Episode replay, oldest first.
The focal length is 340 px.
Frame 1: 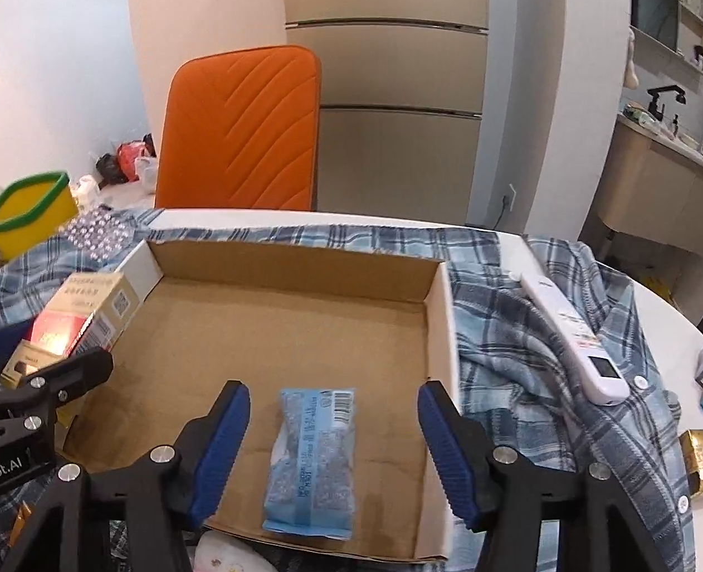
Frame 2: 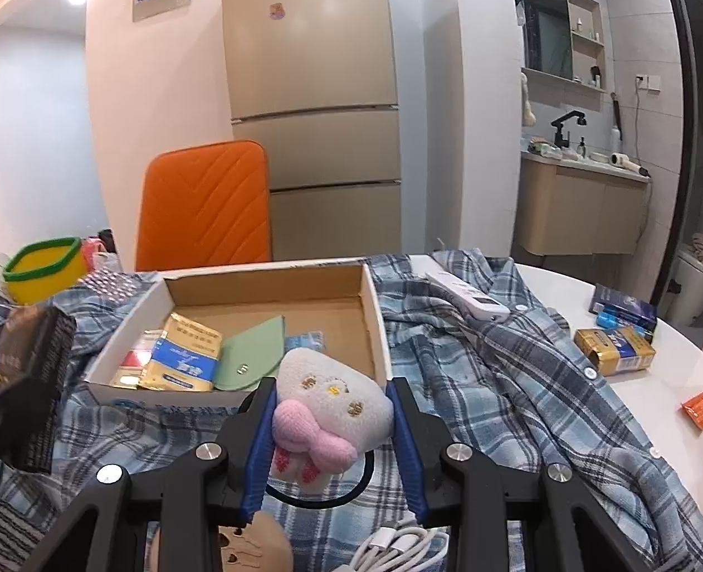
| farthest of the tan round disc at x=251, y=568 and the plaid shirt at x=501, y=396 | the plaid shirt |
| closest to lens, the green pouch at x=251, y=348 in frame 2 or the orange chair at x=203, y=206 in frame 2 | the green pouch |
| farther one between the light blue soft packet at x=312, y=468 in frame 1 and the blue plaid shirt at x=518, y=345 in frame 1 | the blue plaid shirt |
